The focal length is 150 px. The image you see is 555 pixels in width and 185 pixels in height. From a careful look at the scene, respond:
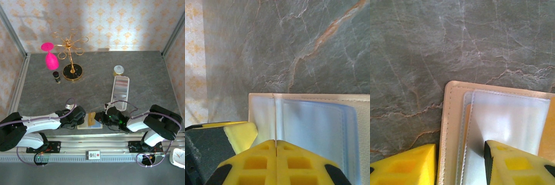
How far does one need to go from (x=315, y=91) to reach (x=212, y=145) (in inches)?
4.01

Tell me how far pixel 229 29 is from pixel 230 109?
149 mm

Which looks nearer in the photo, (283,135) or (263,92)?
(283,135)

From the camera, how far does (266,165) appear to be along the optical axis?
71mm

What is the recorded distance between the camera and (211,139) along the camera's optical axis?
13.5 centimetres

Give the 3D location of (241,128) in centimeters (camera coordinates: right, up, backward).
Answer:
(-3.7, -3.7, -15.3)

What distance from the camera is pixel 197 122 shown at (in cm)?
61.6

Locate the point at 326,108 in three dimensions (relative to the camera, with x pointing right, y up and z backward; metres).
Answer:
(0.030, -0.010, -0.092)

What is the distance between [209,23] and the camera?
0.425 metres

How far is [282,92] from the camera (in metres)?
0.137

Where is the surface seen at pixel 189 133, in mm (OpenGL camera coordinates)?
(-77, -35, -131)

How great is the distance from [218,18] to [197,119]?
440mm

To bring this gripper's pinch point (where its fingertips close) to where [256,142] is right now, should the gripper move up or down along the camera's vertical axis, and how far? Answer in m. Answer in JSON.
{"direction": "down", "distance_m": 0.024}

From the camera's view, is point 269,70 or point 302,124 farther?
point 269,70

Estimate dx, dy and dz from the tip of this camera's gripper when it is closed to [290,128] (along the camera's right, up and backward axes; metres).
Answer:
(0.010, 0.005, -0.031)

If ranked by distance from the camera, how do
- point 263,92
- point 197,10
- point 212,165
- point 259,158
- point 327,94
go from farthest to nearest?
1. point 197,10
2. point 263,92
3. point 212,165
4. point 327,94
5. point 259,158

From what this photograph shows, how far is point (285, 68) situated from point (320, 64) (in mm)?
39

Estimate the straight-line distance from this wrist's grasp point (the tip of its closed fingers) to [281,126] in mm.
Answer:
42

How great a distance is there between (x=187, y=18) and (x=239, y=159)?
69.1cm

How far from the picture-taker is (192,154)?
5.14 inches

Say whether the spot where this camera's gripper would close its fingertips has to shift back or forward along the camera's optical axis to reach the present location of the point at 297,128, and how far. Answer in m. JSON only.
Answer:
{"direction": "forward", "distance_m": 0.022}

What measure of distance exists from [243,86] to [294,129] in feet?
0.410

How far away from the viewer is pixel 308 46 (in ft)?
0.349

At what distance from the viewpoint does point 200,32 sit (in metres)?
0.607

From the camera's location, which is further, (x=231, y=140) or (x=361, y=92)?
(x=231, y=140)

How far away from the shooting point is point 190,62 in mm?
592

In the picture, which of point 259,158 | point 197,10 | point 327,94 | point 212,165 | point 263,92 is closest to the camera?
point 259,158
